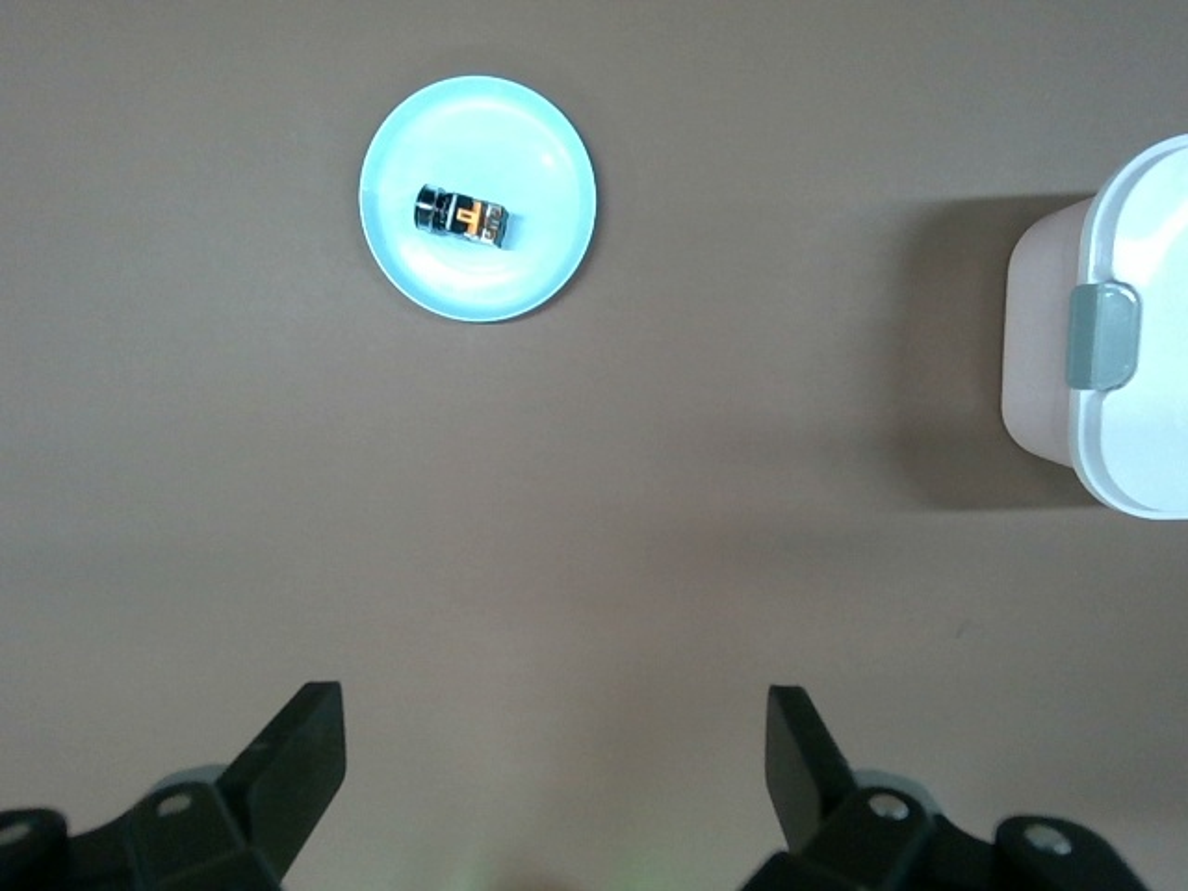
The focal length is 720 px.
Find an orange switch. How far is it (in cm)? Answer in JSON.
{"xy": [463, 214], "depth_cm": 54.5}
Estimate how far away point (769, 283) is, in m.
0.587
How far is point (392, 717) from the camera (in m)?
0.645
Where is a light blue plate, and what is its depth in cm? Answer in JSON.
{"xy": [539, 249], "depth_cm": 58.0}
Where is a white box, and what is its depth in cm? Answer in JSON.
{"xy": [1122, 353], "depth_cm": 44.1}
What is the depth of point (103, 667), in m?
0.638
